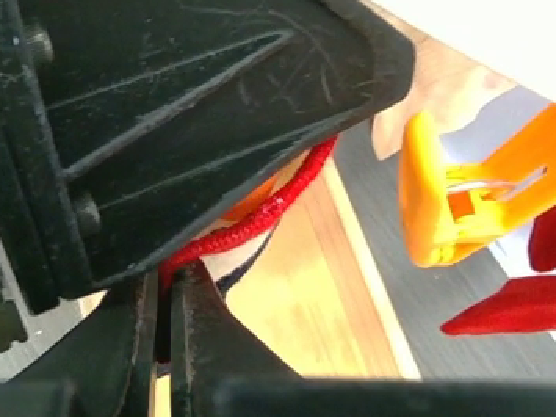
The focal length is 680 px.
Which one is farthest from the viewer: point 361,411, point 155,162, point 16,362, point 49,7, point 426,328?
point 426,328

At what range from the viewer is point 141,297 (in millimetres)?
110

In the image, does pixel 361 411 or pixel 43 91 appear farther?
pixel 43 91

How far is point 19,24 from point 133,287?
0.05 meters

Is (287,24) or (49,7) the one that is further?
(287,24)

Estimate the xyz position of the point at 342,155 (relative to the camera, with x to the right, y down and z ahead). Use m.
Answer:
(0.060, -0.052, 0.681)

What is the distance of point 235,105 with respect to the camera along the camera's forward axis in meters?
0.11

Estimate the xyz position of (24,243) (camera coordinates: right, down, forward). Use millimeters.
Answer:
(-34, 5, 86)

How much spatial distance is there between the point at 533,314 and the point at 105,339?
285 millimetres

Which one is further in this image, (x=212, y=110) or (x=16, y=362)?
(x=16, y=362)

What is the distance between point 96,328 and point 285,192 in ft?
0.19

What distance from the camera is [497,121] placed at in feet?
2.18

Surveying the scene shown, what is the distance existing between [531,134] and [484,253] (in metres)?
0.59

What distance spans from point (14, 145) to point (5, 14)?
16 millimetres

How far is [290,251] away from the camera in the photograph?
61.5 centimetres

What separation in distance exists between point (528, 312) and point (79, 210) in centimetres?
28.6

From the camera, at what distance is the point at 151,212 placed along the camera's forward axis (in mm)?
108

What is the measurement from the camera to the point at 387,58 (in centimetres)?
12.4

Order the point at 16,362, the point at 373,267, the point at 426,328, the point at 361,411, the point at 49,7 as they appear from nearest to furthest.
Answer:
the point at 361,411
the point at 49,7
the point at 16,362
the point at 373,267
the point at 426,328

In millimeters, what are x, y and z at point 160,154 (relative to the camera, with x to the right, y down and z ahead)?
(-19, -9, 106)

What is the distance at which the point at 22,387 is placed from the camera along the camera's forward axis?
1.35 inches

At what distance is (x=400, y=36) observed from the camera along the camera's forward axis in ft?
0.41

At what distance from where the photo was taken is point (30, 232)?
0.282 ft
